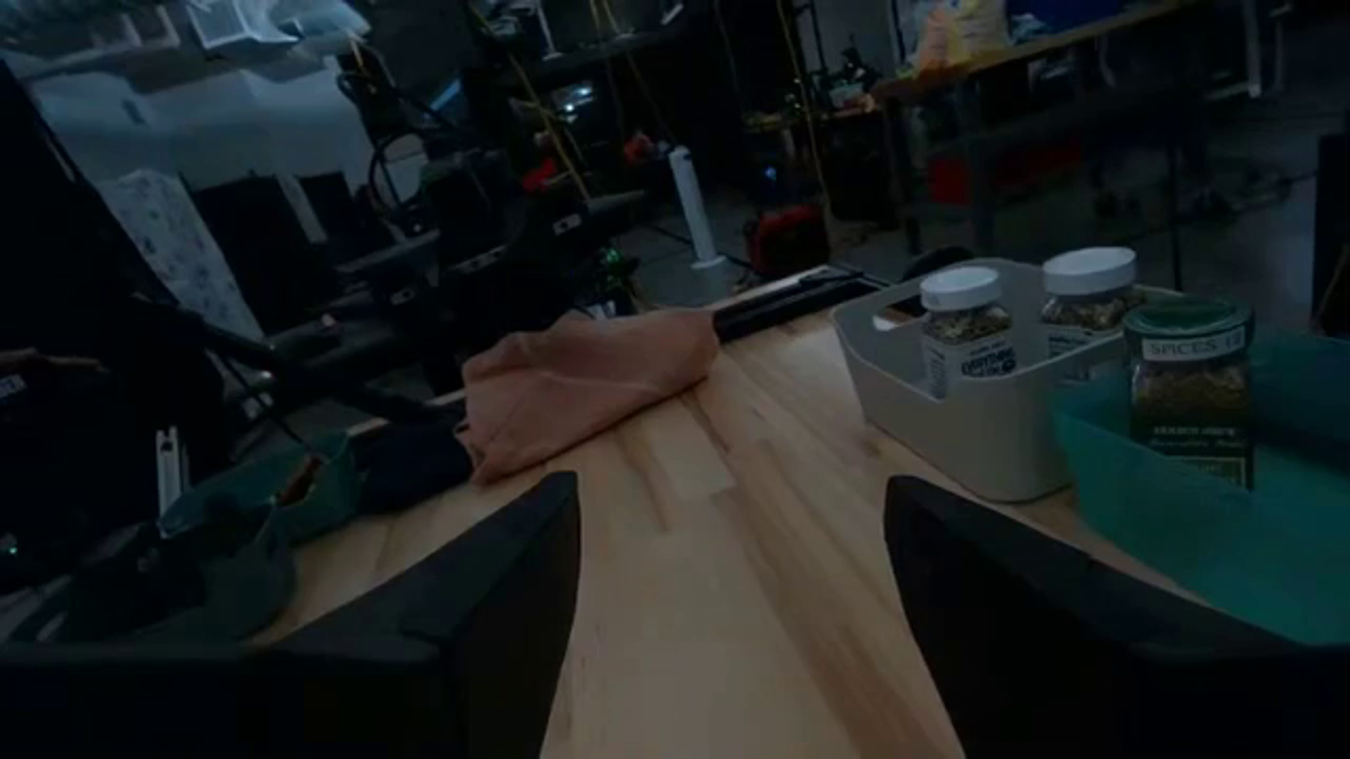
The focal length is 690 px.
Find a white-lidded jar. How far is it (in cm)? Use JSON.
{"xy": [967, 323], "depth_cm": 39.8}
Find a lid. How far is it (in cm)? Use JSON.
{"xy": [1093, 270], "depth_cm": 35.9}
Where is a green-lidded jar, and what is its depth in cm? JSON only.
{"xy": [1188, 334], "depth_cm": 27.1}
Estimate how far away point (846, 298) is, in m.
0.793
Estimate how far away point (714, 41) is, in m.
3.524
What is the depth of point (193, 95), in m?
3.674
